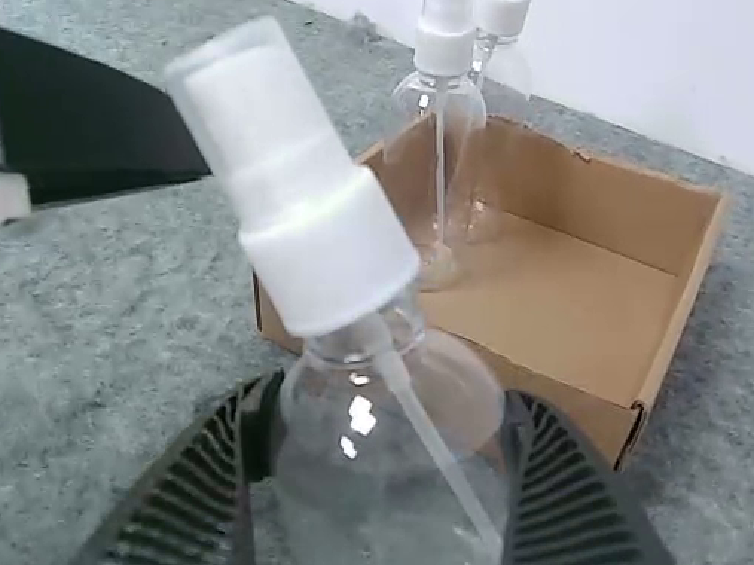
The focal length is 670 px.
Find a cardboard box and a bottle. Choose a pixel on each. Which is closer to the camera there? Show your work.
Cardboard box: at (573, 305), depth ≈ 33.0 cm
Bottle: at (437, 95), depth ≈ 28.4 cm
Compare the depths: 28.4 < 33.0
Closer: bottle
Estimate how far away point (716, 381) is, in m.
0.302
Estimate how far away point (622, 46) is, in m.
0.460
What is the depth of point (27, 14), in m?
0.530
